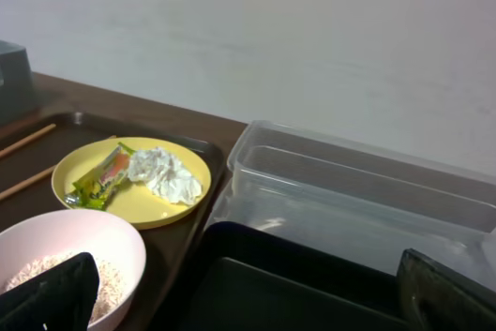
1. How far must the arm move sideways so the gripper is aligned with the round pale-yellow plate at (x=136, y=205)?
Left: 4.8 inches
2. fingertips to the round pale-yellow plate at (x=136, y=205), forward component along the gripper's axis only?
~8.9 inches
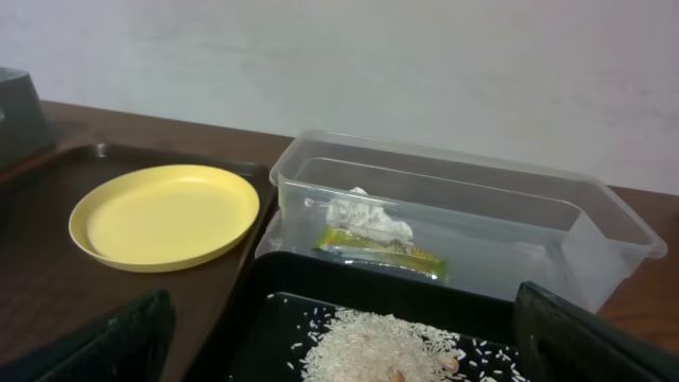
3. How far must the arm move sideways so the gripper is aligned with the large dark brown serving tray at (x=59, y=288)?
Left: 9.3 inches
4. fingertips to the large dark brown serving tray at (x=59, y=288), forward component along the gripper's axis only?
~6.1 inches
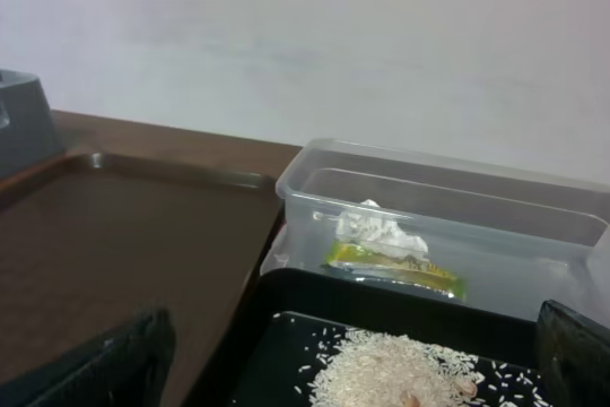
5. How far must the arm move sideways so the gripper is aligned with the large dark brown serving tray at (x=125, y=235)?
Left: 9.1 inches
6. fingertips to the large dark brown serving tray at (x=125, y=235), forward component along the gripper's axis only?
~10.1 inches
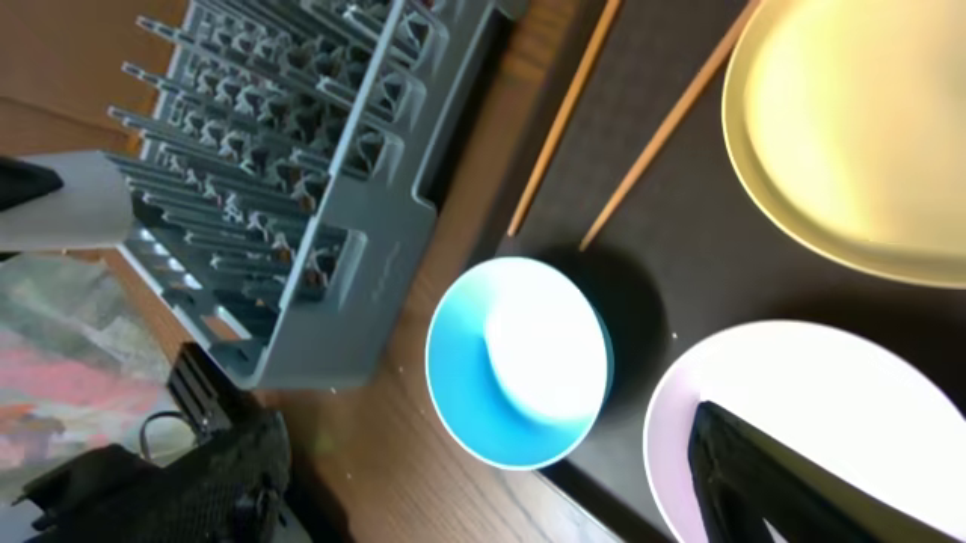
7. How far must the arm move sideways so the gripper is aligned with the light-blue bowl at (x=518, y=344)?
Right: 1.0 inches
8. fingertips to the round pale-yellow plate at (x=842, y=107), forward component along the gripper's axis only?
~7.2 inches
